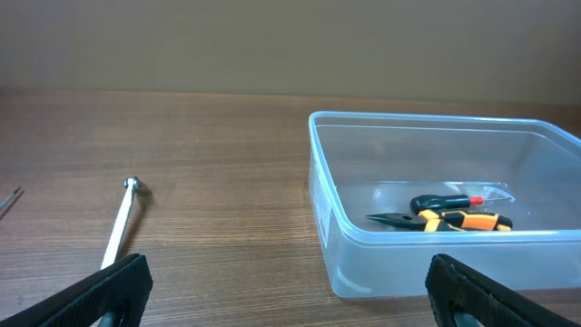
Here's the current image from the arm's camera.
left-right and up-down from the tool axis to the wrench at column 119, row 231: Left 17 cm; down 11 cm.
